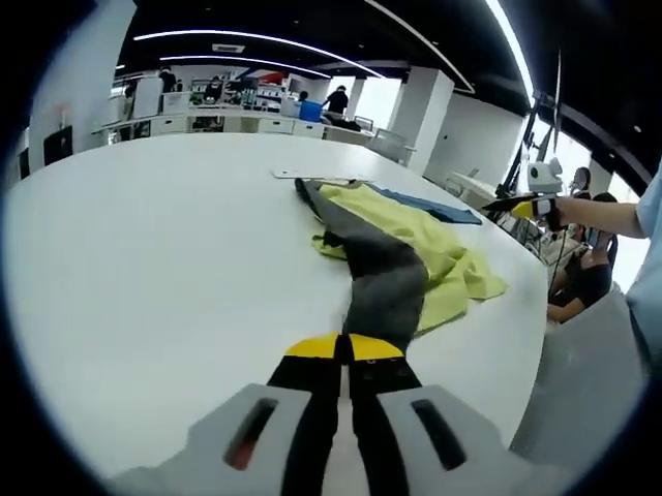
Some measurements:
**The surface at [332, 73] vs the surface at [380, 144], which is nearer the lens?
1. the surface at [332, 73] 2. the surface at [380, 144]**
2. the surface at [380, 144]

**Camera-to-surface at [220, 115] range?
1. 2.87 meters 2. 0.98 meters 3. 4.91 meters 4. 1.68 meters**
4. 1.68 meters

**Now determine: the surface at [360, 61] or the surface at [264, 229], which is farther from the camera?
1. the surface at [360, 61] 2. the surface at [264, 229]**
1. the surface at [360, 61]

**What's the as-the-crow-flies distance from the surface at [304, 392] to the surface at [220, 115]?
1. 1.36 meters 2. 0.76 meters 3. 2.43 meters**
3. 2.43 meters

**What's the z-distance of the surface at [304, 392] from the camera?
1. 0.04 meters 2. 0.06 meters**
2. 0.06 meters

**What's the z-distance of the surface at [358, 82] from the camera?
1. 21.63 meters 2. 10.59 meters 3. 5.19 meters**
3. 5.19 meters

